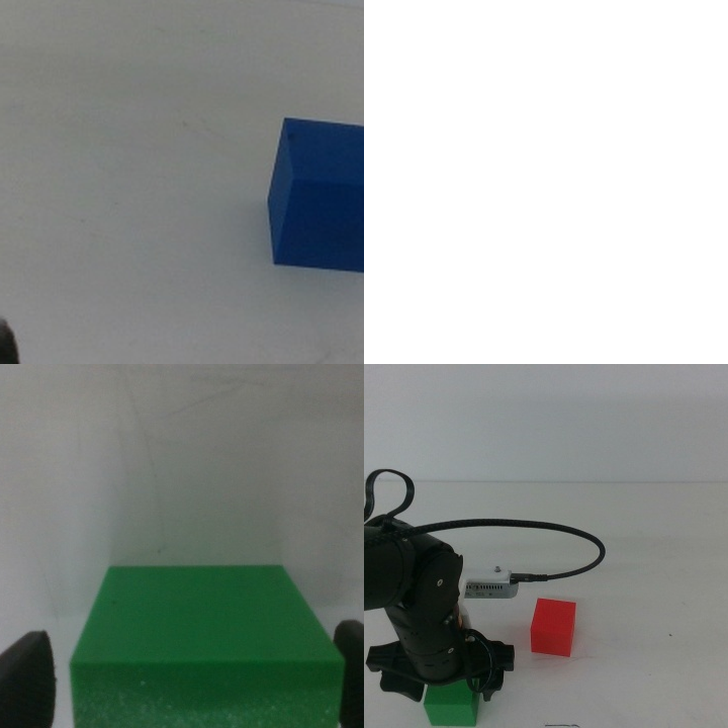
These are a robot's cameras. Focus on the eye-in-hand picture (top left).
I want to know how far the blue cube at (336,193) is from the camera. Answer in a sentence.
From the viewpoint of this photo, the blue cube at (336,193) is 13.0 in away.
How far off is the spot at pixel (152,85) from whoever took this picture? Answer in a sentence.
Looking through the camera, the spot at pixel (152,85) is about 19.0 in away.
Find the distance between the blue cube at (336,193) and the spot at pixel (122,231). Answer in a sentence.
The blue cube at (336,193) and the spot at pixel (122,231) are 4.2 in apart.
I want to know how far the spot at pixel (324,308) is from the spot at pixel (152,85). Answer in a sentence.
The spot at pixel (324,308) and the spot at pixel (152,85) are 8.0 in apart.
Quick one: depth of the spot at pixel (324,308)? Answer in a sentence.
Along the camera's viewing axis, the spot at pixel (324,308) is 13.4 in out.
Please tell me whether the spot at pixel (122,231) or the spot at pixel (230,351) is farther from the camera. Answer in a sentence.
Measured from the camera, the farther of the spot at pixel (122,231) and the spot at pixel (230,351) is the spot at pixel (122,231).
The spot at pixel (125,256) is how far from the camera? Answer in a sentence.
From the lens, the spot at pixel (125,256) is about 14.0 in away.
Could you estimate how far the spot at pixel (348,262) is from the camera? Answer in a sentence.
Relative to the camera, the spot at pixel (348,262) sits at a depth of 14.0 in.
